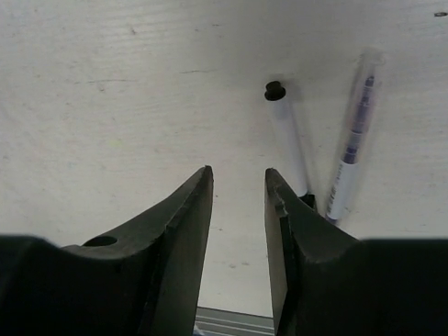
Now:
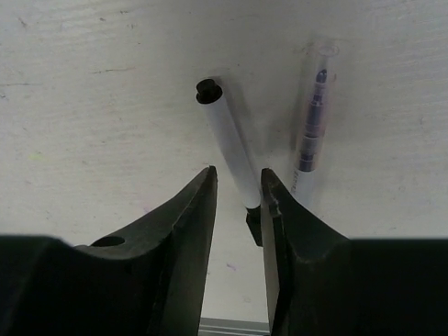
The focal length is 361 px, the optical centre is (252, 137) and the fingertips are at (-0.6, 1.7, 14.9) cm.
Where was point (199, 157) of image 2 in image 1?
[258, 149]
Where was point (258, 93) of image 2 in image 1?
[315, 94]
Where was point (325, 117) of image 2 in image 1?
[369, 116]
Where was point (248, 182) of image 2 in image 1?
[297, 172]
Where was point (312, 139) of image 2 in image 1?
[357, 134]
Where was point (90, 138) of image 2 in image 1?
[166, 128]
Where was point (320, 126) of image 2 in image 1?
[365, 123]
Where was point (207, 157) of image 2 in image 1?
[265, 149]
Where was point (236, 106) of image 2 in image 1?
[295, 104]
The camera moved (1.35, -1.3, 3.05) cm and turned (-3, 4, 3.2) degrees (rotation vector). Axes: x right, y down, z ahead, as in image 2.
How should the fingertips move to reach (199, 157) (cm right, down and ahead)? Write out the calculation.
In image 1: (258, 149)
Lens distortion: small
Corrected for the turn = (258, 149) rotated by (3, -4, -3.2) degrees = (233, 130)
Parallax in x = 233 - 199 = 34 px
Pixels from centre = 233 - 252 = -19 px
Depth = (focal length * move right - pixels from centre * move ahead) / parallax = (361 * 1.35 - (-19) * 3.05) / 34 = (487.35 - (-57.95)) / 34 = 545.3 / 34 = 16.0 cm
Right of the camera = (x - centre x) * depth / focal length = (199 - 252) * 16.0 / 361 = -2.3 cm
Down from the camera = (y - centre y) * depth / focal length = (157 - 137) * 16.0 / 361 = 0.9 cm
From the fingertips = (right, down, depth) - fingertips = (-2.3, 0.9, 16.0) - (-0.6, 1.7, 14.9) = (-1.7, -0.8, 1.1) cm
Between the fingers? maybe
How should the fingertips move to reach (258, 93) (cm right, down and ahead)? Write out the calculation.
In image 1: (315, 94)
Lens distortion: small
Corrected for the turn = (315, 94) rotated by (3, -4, -3.2) degrees = (287, 72)
Parallax in x = 287 - 258 = 29 px
Pixels from centre = 287 - 252 = 35 px
Depth = (focal length * move right - pixels from centre * move ahead) / parallax = (361 * 1.35 - 35 * 3.05) / 29 = (487.35 - 106.75) / 29 = 380.6 / 29 = 13.1 cm
Right of the camera = (x - centre x) * depth / focal length = (258 - 252) * 13.1 / 361 = 0.2 cm
Down from the camera = (y - centre y) * depth / focal length = (93 - 137) * 13.1 / 361 = -1.6 cm
From the fingertips = (right, down, depth) - fingertips = (0.2, -1.6, 13.1) - (-0.6, 1.7, 14.9) = (0.8, -3.3, -1.8) cm
Between the fingers? no
